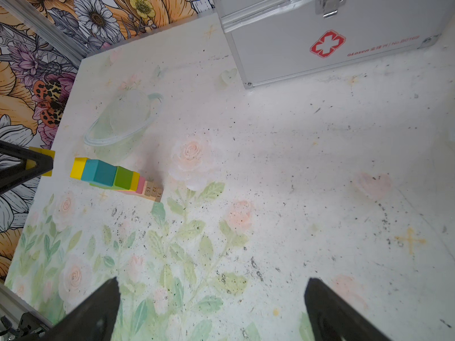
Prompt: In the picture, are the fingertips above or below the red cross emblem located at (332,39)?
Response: below

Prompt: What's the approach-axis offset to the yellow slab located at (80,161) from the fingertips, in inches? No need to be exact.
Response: 8 inches

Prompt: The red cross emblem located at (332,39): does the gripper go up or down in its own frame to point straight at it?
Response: up

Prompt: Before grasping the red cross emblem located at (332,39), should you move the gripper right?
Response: yes

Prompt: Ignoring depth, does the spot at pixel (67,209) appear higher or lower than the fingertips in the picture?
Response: higher

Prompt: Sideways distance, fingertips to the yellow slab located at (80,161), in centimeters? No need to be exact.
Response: left 20 centimeters

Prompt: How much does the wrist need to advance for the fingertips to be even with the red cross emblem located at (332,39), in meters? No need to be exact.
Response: 0.24 meters

